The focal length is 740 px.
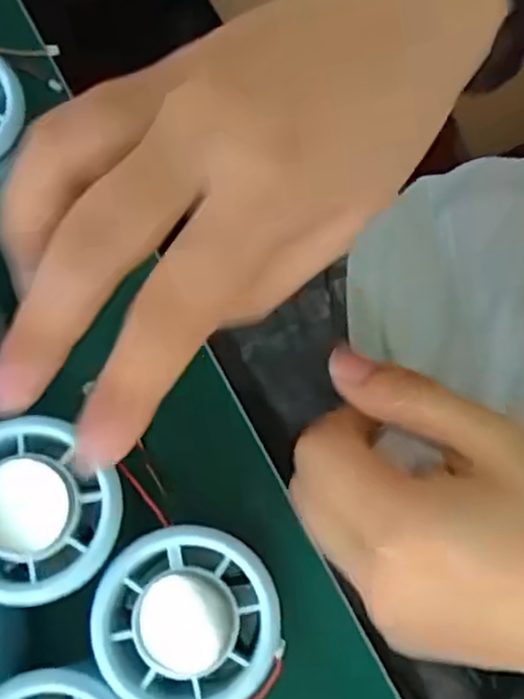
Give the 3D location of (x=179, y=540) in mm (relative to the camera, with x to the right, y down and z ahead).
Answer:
(-26, 61, 231)

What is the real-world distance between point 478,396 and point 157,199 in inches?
9.71

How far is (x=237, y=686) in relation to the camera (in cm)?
21.8

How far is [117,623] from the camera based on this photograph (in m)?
0.224

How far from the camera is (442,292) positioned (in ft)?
1.366

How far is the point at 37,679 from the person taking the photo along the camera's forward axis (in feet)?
0.721

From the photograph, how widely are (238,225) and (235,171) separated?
1.3 centimetres

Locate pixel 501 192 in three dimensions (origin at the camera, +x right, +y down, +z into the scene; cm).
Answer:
(12.7, -8.3, 39.6)

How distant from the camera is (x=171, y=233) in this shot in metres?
0.184

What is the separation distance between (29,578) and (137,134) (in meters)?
0.135

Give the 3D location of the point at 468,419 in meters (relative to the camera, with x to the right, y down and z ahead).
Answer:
(0.063, 0.022, 0.224)

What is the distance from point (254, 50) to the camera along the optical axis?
19.6cm

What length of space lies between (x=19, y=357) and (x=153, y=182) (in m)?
0.054

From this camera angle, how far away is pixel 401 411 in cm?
23.3

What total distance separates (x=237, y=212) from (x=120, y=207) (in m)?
0.028

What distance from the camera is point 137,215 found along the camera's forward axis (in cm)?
18.3

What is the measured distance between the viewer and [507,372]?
365 millimetres
